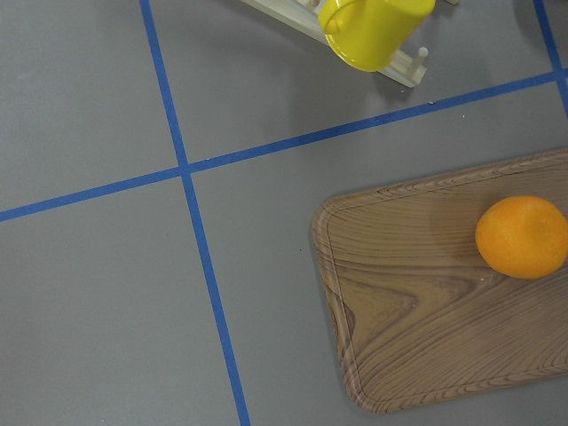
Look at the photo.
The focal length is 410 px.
* **the point at <313, 269> distance to camera:** 42 centimeters.
* **the point at <98, 172> camera distance:** 43 centimeters.
* **orange position in the image:** <521, 238>
